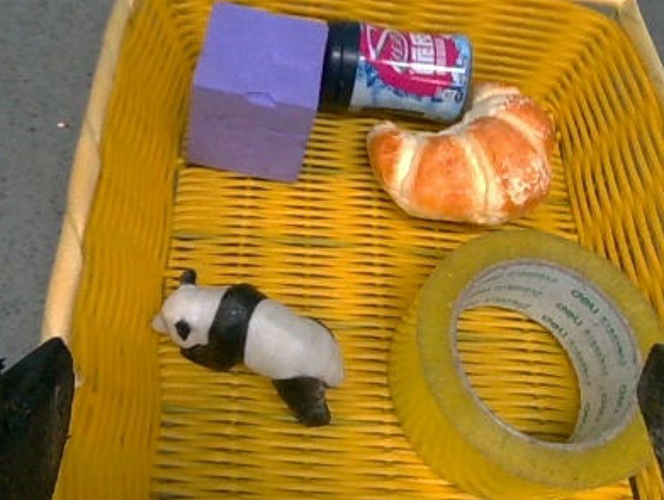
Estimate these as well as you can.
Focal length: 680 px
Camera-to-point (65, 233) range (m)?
0.25
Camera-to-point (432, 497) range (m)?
0.29
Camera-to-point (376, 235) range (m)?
0.35
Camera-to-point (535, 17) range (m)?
0.39
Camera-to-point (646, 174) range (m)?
0.35
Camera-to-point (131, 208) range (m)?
0.29
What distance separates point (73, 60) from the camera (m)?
0.38
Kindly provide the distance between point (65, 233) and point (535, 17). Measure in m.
0.29
